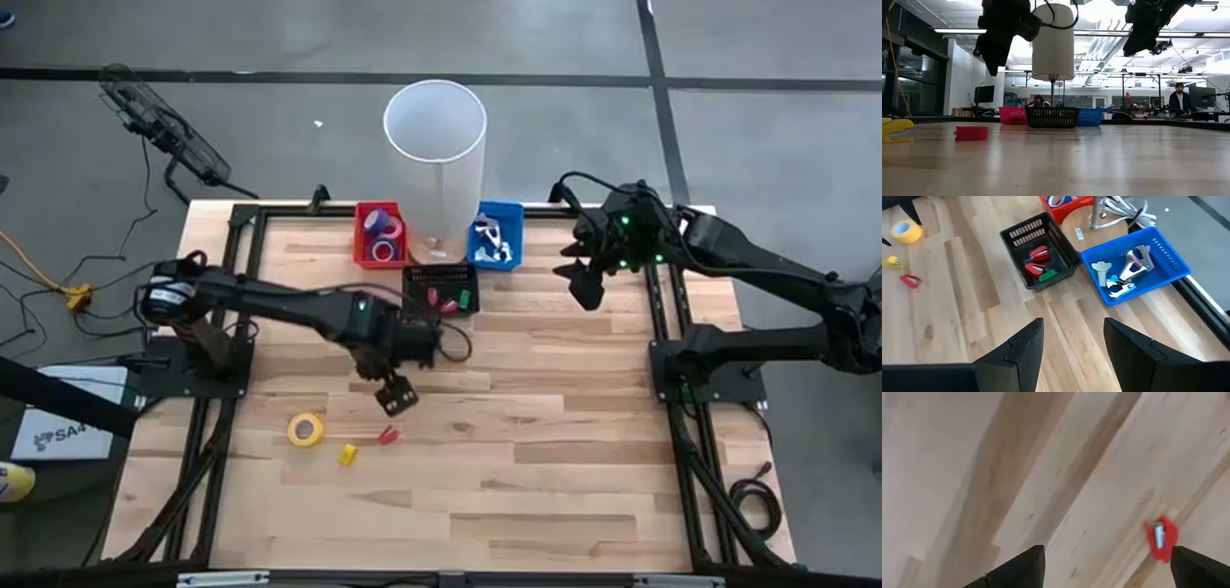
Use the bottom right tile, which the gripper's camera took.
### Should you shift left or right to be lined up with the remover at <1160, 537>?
right

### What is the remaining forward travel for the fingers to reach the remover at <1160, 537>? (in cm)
10.1 centimeters

